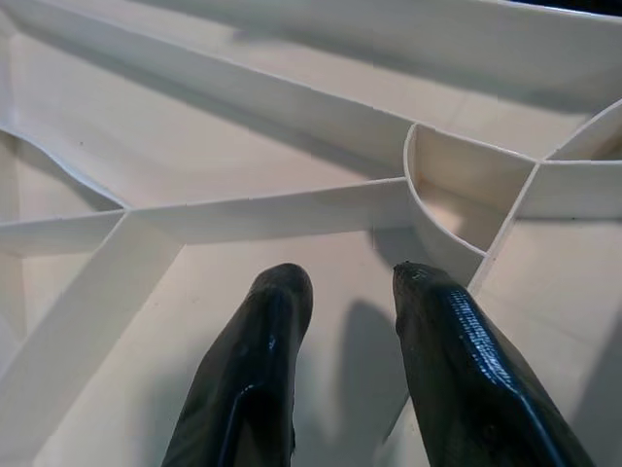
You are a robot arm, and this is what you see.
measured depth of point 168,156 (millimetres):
193
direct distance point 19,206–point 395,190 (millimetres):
192
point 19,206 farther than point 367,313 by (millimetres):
75
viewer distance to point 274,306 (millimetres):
74
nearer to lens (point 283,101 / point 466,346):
point 466,346
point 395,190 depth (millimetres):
120
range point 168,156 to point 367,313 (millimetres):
128
